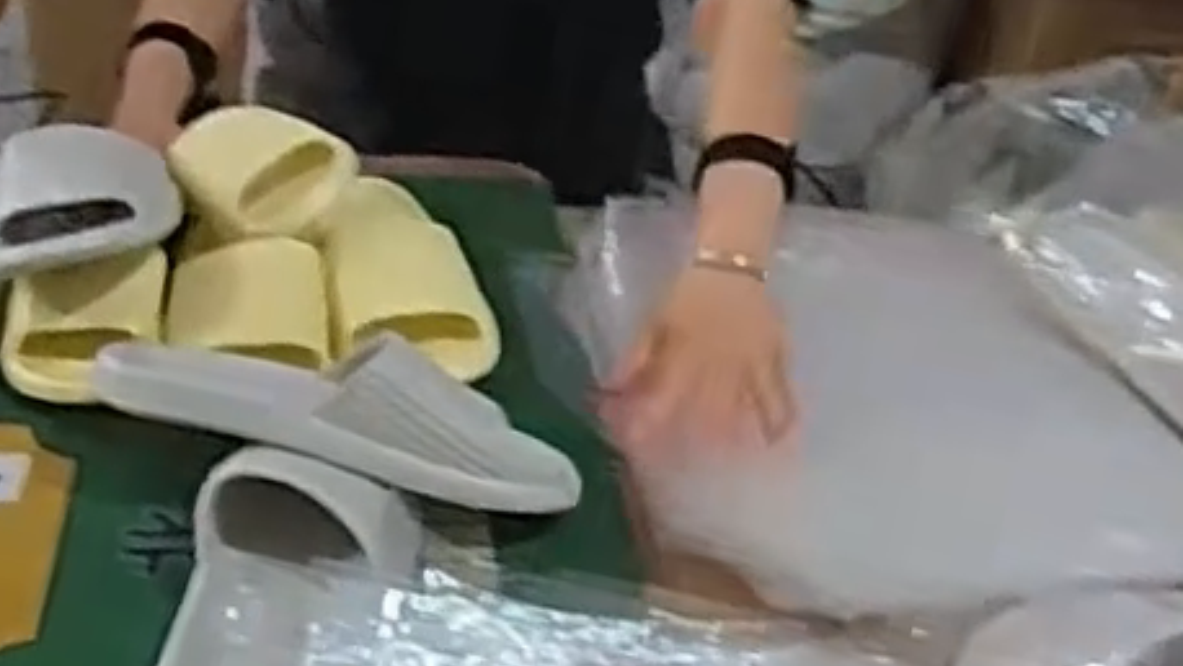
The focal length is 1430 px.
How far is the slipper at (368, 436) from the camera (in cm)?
79.3
